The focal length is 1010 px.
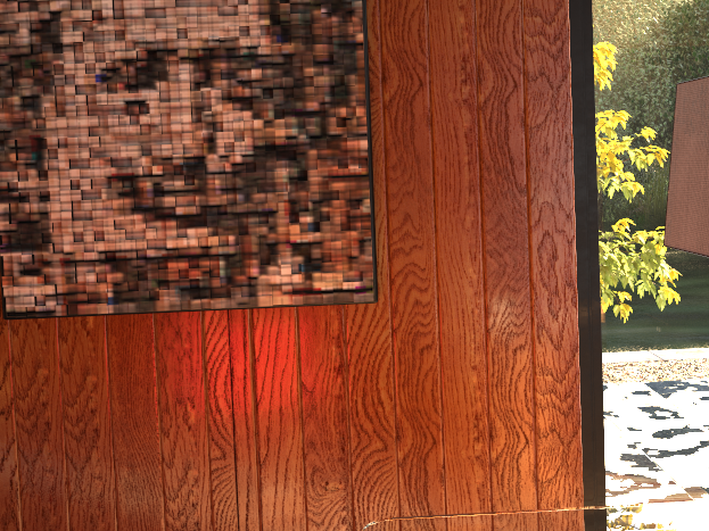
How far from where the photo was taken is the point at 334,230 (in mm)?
2465

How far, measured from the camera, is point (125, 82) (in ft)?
7.95

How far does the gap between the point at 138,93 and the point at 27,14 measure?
0.32 m

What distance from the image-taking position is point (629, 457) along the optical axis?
2688mm

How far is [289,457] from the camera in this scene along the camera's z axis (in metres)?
2.59

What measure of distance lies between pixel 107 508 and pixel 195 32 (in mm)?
1209

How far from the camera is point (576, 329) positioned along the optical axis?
8.43 feet

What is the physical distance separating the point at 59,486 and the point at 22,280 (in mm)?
534

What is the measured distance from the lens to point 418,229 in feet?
8.32

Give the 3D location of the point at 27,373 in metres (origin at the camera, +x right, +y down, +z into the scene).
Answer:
(-0.81, 0.27, 2.56)

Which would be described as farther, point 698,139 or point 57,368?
point 57,368

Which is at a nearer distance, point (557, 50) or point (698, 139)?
point (698, 139)

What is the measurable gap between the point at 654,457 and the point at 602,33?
1.13 meters

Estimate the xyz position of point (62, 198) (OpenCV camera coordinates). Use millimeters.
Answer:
(-703, -162, 2443)

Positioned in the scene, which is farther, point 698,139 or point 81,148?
point 81,148

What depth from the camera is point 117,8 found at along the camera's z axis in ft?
7.93

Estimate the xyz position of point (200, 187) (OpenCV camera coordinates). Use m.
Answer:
(-0.37, -0.19, 2.45)

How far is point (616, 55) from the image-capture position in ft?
8.47

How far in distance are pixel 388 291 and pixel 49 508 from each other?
1.01 metres

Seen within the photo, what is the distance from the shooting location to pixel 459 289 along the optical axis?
2554 millimetres

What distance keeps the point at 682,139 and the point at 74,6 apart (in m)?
1.49
